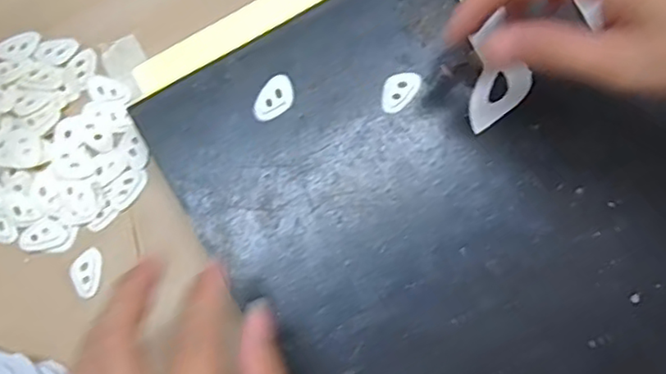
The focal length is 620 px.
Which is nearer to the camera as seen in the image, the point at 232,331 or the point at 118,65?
the point at 232,331

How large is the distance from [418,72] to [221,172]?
11.8 centimetres

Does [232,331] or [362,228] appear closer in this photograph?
[232,331]

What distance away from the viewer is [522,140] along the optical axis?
0.32 m

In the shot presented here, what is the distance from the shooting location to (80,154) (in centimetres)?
34.4

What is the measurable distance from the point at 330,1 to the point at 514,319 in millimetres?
195

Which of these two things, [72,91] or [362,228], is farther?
[72,91]

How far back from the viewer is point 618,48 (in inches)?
9.34

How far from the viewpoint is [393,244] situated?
0.32 m

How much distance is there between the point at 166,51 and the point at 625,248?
0.27m

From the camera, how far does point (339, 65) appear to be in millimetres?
333

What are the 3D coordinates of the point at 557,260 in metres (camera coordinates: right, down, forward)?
(0.114, 0.037, 0.312)

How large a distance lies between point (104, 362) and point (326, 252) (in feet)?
0.41

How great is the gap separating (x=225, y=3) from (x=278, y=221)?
0.14 metres

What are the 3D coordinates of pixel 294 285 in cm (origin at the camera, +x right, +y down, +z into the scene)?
(-1.9, 5.0, 31.3)

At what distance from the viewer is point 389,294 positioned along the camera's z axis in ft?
1.02

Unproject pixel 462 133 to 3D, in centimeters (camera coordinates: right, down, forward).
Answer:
(6.8, -2.8, 32.5)

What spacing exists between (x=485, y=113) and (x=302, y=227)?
0.374 feet

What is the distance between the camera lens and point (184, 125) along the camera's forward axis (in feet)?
1.08

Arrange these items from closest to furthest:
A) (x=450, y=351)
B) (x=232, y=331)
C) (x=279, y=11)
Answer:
(x=232, y=331) < (x=450, y=351) < (x=279, y=11)

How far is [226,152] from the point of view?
0.33 metres

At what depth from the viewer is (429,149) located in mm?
324

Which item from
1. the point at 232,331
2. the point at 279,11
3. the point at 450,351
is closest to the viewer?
the point at 232,331
